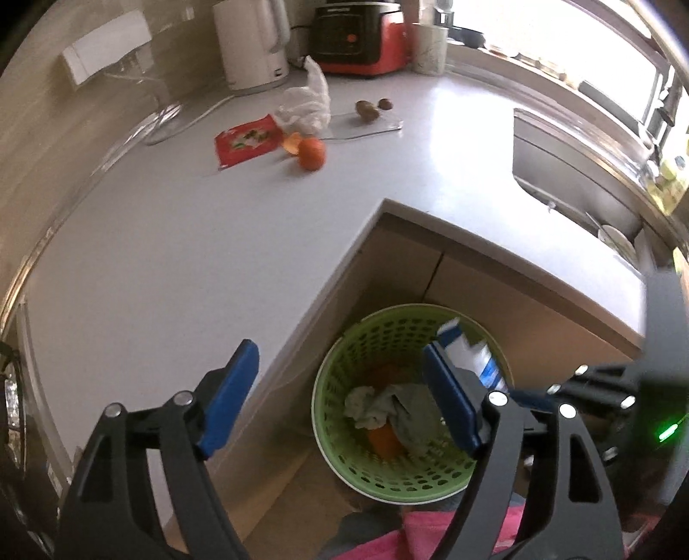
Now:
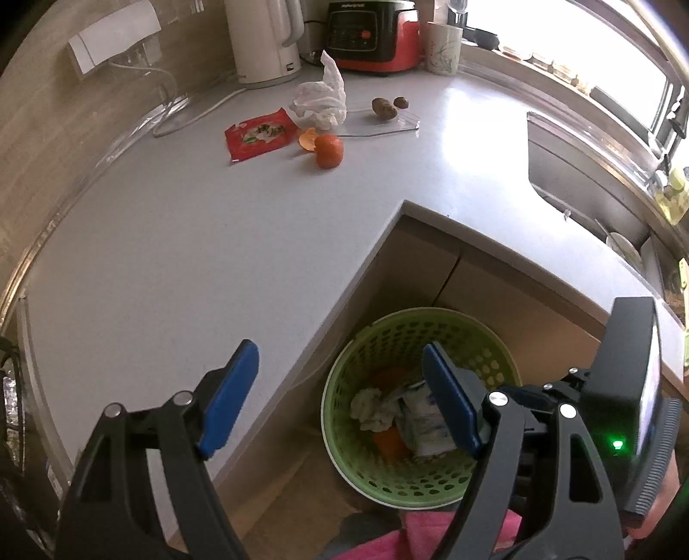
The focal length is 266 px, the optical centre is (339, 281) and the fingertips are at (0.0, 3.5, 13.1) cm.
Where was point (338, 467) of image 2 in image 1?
[331, 464]
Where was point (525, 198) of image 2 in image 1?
[509, 192]
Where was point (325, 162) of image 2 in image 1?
[309, 165]
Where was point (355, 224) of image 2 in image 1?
[336, 224]
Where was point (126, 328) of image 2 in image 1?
[123, 332]
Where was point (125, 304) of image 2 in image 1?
[121, 308]
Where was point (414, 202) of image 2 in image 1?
[394, 200]
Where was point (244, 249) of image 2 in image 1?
[231, 251]
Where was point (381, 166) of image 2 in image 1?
[363, 166]
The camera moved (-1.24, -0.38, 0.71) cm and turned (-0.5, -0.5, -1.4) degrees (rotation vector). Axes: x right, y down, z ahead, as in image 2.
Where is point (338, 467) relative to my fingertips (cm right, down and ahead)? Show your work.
In image 1: (331, 464)
Lens distortion: too large to triangulate
Estimated depth ≈ 25.1 cm
Right of the camera ≈ -0.1 cm
Down from the camera ≈ 21.4 cm
From the fingertips = (right, down, depth) − fingertips = (-0.1, 21.4, 25.1) − (0.0, 3.5, 13.1) = (-0.1, 17.9, 12.0) cm
Between the fingers? no
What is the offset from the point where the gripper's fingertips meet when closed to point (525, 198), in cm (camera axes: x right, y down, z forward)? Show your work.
In image 1: (509, 192)
Lens distortion: too large to triangulate
Estimated depth ≈ 23.2 cm
Right of the camera ≈ 20.7 cm
Down from the camera ≈ -9.3 cm
From the fingertips = (right, down, depth) − fingertips = (20.7, -9.3, 23.2) − (0.0, 3.5, 13.1) = (20.7, -12.8, 10.1) cm
Between the fingers? no
